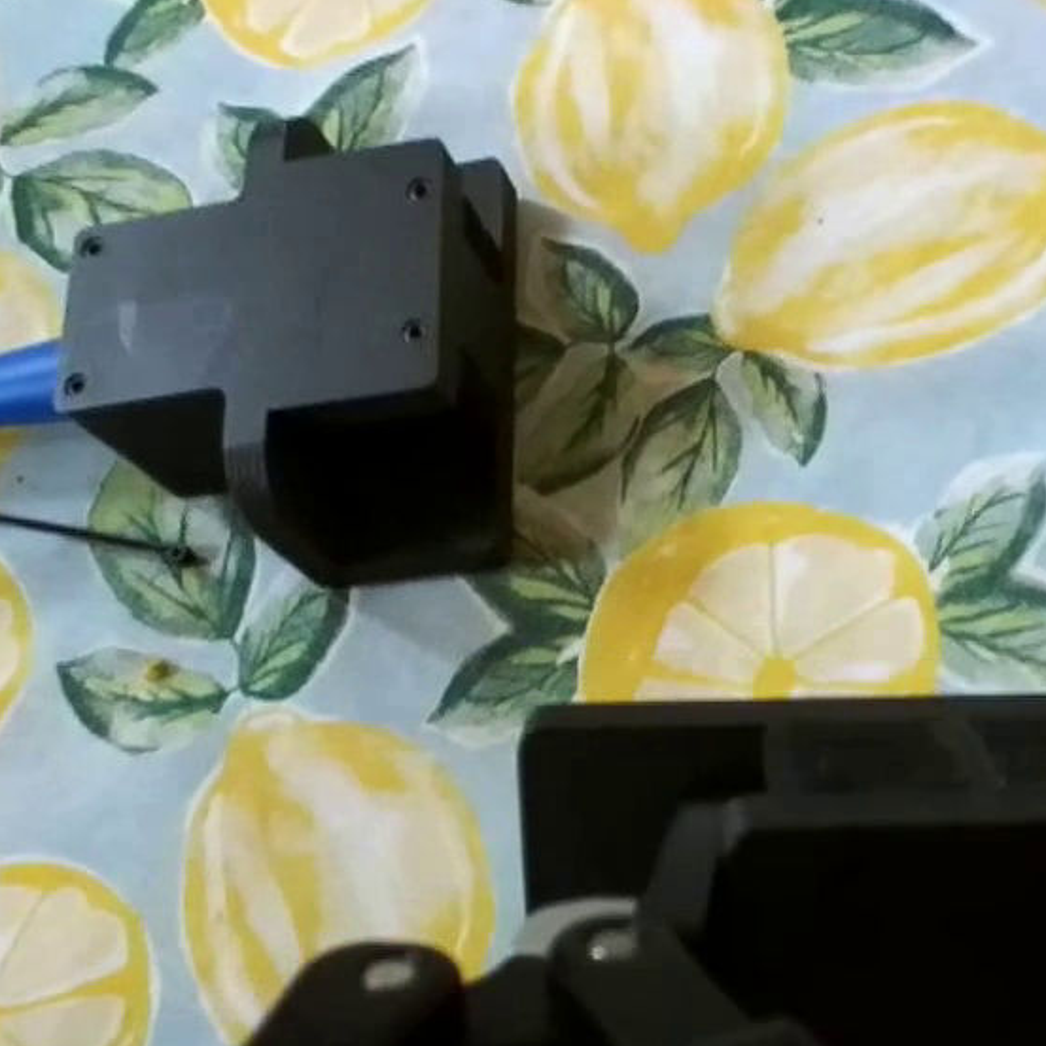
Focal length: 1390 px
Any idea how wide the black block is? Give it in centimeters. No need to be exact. 10 cm
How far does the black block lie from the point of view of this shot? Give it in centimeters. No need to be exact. 29 cm
